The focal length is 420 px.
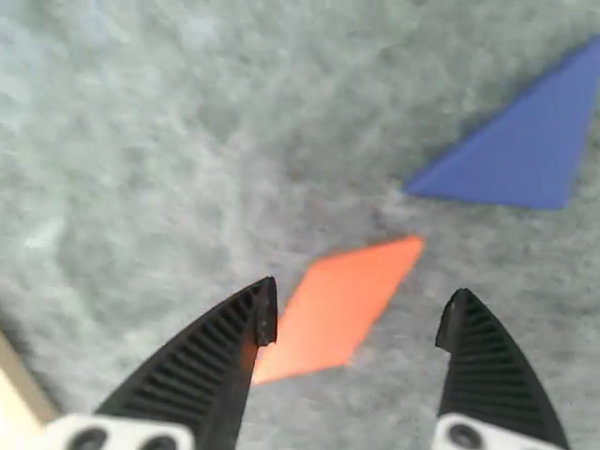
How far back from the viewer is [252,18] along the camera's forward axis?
12.7 cm

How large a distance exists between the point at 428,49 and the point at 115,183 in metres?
0.11

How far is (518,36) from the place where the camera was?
12.4 centimetres

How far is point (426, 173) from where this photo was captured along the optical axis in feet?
0.42

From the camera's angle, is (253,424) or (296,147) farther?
(253,424)

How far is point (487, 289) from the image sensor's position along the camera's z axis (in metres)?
0.14

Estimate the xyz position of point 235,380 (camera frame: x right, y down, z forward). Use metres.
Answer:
(-0.016, 0.034, 0.092)

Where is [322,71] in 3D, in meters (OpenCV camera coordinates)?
(0.004, -0.047, 0.129)

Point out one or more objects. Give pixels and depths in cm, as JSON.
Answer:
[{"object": "orange parallelogram", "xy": [342, 305], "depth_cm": 14.3}, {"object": "dark blue triangle", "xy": [516, 155], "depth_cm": 12.5}]

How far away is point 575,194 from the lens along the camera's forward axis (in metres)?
0.14

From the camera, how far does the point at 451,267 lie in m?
0.14

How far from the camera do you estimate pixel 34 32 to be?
0.13 meters

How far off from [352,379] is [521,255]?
7.2 centimetres

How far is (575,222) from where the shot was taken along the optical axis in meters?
0.14

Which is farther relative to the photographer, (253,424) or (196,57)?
(253,424)

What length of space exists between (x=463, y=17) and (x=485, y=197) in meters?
0.05

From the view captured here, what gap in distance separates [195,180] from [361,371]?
3.49 inches

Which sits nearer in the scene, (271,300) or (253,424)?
(271,300)
